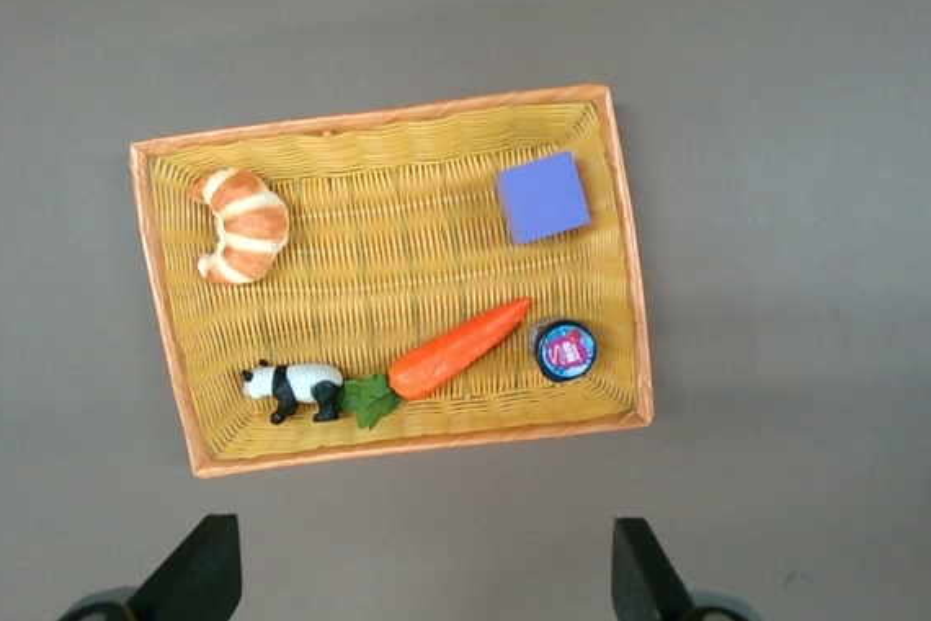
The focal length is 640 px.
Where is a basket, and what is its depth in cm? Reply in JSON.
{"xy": [400, 250], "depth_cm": 57.4}
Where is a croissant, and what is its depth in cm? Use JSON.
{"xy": [252, 218], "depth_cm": 52.4}
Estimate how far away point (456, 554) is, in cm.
59.7
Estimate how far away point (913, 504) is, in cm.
59.2
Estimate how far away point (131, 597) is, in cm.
11.7
